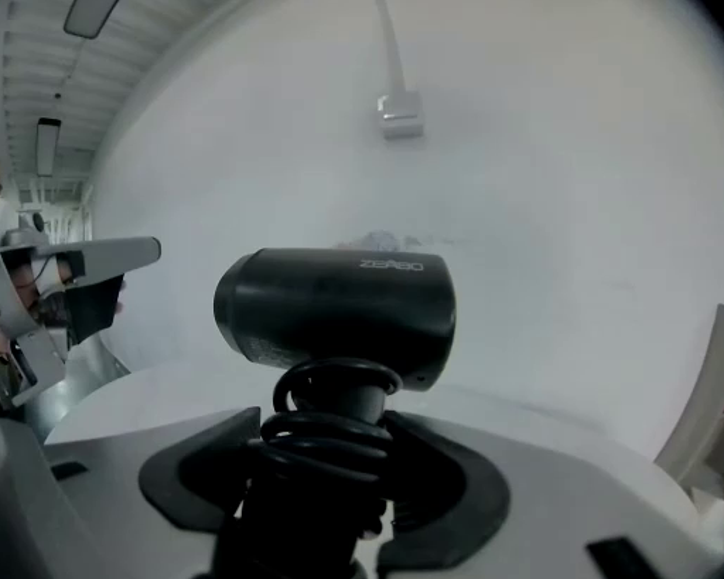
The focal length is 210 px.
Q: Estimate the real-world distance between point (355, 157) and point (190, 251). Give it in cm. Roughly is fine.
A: 68 cm
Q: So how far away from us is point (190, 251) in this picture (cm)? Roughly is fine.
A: 65 cm
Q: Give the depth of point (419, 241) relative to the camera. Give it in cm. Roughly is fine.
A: 44 cm
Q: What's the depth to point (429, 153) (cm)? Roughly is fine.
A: 41 cm
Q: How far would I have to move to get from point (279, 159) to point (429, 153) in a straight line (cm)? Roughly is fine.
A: 37 cm
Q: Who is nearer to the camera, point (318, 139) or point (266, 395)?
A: point (266, 395)
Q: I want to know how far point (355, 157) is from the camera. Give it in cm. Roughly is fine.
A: 45 cm
